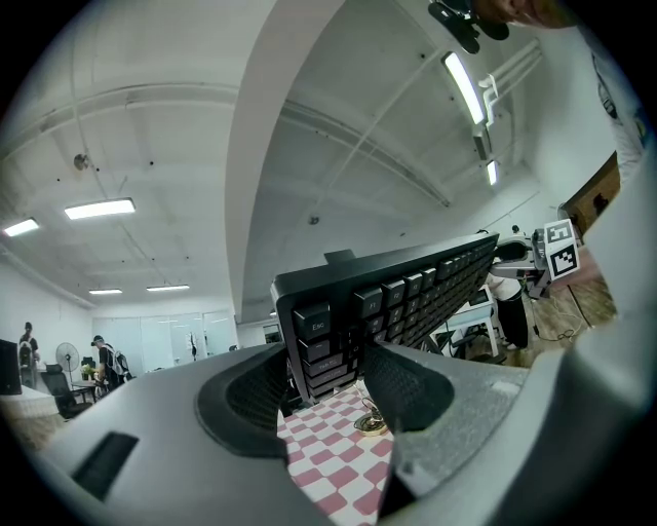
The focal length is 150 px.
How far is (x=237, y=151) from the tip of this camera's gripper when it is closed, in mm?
992

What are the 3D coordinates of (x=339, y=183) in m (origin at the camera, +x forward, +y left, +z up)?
(2.800, -0.235, 1.570)

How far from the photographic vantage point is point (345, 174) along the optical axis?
2.632 meters

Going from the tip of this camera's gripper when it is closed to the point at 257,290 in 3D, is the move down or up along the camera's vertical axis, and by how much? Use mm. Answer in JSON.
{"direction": "down", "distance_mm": 908}

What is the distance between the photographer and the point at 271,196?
2639 mm

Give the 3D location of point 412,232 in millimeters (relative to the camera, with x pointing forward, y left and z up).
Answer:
(5438, -3229, 1220)

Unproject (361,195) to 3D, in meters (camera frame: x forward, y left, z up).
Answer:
(3.264, -0.774, 1.540)

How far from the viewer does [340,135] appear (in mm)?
1820

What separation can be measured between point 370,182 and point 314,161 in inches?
50.25

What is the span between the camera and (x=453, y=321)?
1622 millimetres

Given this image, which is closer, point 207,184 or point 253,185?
point 253,185

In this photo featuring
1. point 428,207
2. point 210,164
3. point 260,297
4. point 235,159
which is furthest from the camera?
point 260,297

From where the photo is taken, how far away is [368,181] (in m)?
2.926

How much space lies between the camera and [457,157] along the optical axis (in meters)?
2.629

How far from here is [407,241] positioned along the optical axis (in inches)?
220.89

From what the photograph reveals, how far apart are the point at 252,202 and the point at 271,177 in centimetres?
158.9

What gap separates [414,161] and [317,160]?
6.432 ft

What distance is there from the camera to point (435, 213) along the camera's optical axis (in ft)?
15.674

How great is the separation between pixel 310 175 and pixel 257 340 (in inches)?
295.12

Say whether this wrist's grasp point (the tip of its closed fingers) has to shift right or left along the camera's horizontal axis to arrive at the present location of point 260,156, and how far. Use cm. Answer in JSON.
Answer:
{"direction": "left", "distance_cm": 39.7}

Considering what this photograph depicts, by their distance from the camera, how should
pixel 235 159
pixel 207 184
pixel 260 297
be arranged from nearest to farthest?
pixel 235 159
pixel 207 184
pixel 260 297

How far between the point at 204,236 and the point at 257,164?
3340 mm

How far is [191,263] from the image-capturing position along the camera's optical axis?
144.70 inches

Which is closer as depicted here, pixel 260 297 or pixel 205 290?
pixel 205 290

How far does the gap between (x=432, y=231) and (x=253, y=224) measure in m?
5.711

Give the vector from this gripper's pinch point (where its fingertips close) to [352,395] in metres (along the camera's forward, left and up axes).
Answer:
(0.719, -0.157, -0.788)

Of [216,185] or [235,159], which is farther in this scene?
[216,185]
